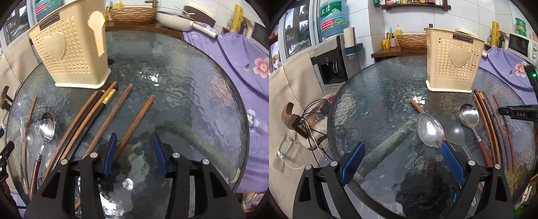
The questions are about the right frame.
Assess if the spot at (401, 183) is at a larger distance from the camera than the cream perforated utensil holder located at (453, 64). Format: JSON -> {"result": false}
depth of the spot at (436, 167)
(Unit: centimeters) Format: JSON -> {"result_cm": 12.1}
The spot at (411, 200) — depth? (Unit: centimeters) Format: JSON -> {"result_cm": 9.0}
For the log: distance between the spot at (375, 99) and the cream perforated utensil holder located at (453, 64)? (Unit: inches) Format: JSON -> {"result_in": 8.0}
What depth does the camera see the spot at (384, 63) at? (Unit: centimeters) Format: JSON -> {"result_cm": 47.8}
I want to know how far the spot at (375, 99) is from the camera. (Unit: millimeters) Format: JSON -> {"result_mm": 240}
